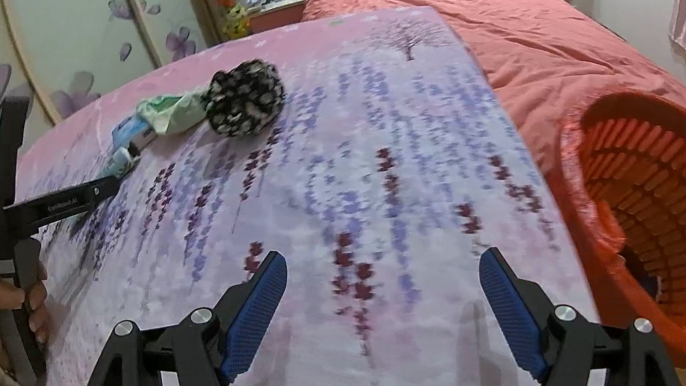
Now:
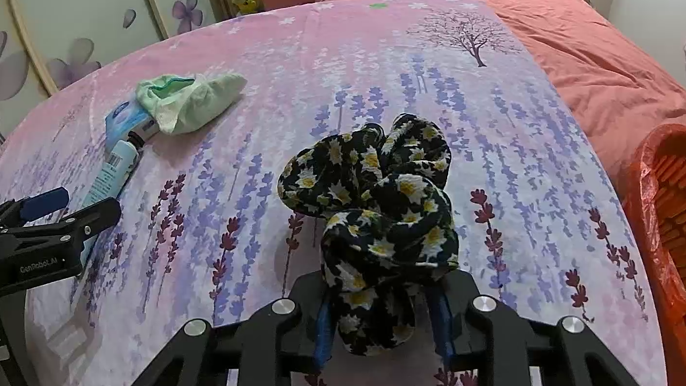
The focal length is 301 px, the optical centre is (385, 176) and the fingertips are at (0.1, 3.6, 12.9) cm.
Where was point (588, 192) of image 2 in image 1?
[491, 143]
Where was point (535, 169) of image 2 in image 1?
[439, 130]
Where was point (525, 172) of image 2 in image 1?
[429, 133]
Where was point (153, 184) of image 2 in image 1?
[151, 173]
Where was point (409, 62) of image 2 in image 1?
[349, 65]
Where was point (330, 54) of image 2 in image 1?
[289, 66]
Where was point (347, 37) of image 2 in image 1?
[305, 52]
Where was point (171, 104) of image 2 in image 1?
[164, 113]
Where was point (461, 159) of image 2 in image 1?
[374, 128]
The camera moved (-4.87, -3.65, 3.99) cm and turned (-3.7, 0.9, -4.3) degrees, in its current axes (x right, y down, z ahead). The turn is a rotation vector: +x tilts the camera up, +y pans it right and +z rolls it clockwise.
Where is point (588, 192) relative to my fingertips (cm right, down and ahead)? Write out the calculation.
Match in image 1: (491, 143)
Lens distortion: too large to triangulate
Estimated depth ~ 14.2 cm
Right of the camera ~ 11.5 cm
Down from the camera ~ 0.9 cm
From the fingertips = (right, down, depth) - fingertips = (11.5, 0.9, 14.2) - (0.1, 3.6, 12.9) = (11.4, -2.7, 1.3) cm
Would closing now pinch that exact spot? no
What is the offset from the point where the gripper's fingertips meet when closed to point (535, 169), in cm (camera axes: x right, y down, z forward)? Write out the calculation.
Match in image 1: (439, 130)
Lens distortion: too large to triangulate
Estimated depth ~ 15.4 cm
Right of the camera ~ 8.4 cm
Down from the camera ~ -0.4 cm
From the fingertips = (right, down, depth) - fingertips = (8.4, -0.4, 15.4) - (0.1, 3.6, 12.9) = (8.3, -4.0, 2.5) cm
Would closing now pinch that exact spot? no
